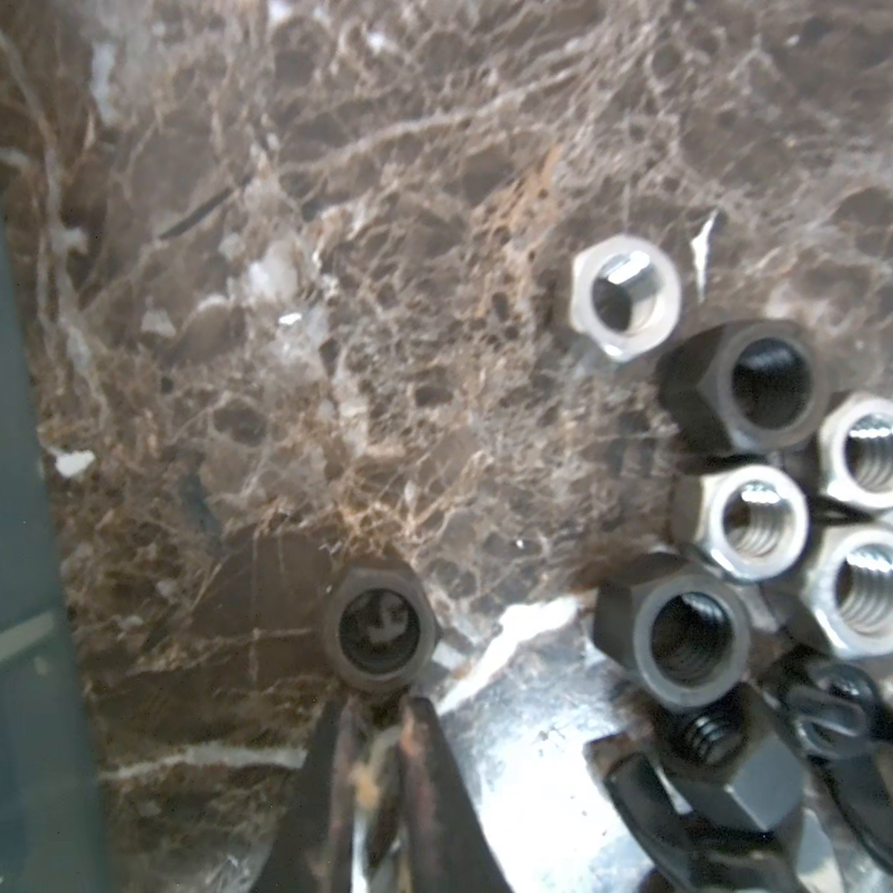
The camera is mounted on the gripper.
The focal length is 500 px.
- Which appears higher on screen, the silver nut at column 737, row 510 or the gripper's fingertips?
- the silver nut at column 737, row 510
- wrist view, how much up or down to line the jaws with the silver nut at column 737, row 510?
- up: 1.2 inches
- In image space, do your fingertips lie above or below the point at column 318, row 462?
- below
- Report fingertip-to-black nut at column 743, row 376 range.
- about 3.9 inches
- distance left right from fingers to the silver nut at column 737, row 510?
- right: 2.9 inches
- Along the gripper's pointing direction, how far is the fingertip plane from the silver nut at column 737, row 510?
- about 0.9 inches
